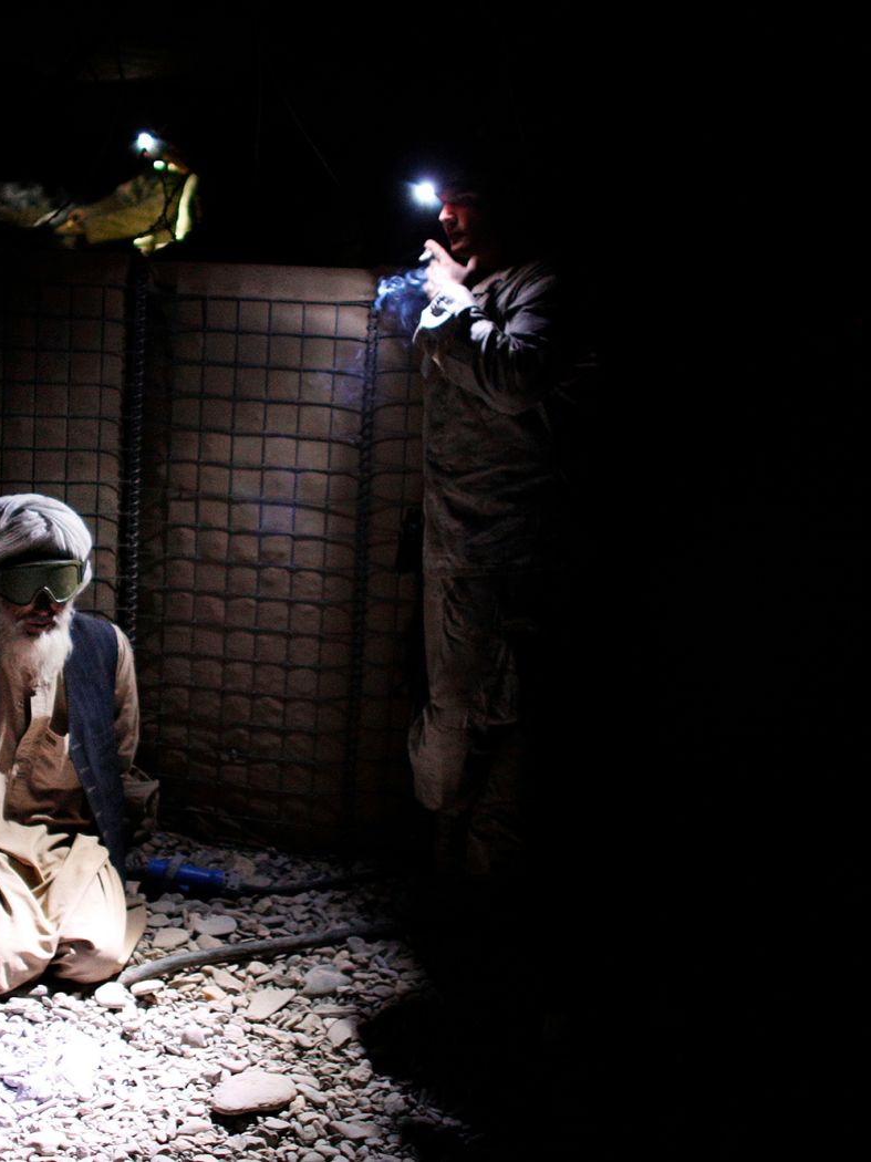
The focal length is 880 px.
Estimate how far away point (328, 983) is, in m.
3.068
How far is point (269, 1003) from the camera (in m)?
2.941
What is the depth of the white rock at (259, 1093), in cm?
248.4
